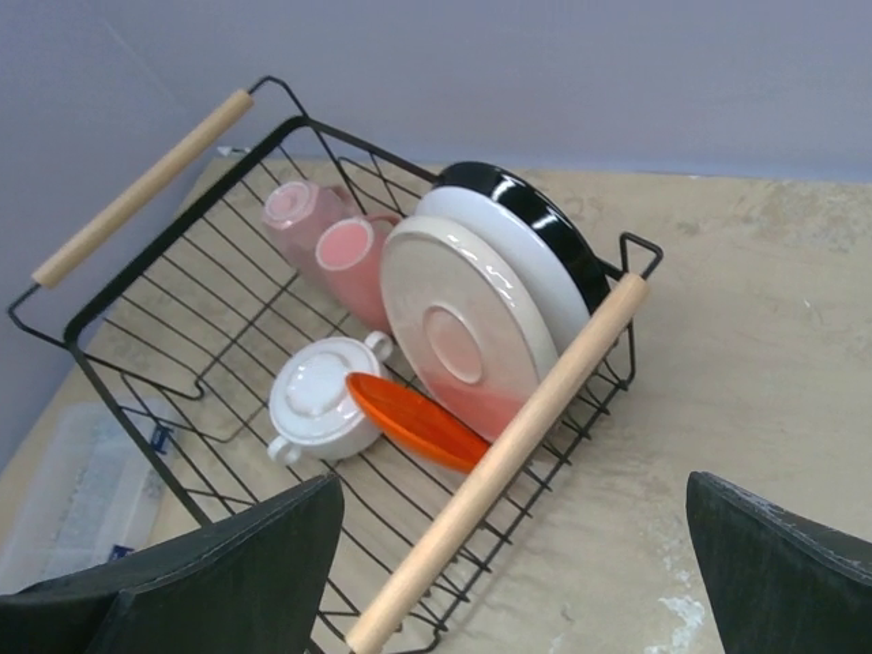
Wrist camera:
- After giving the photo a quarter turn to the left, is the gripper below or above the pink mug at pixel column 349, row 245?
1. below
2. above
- 2.
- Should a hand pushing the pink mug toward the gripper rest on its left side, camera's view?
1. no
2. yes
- 2.
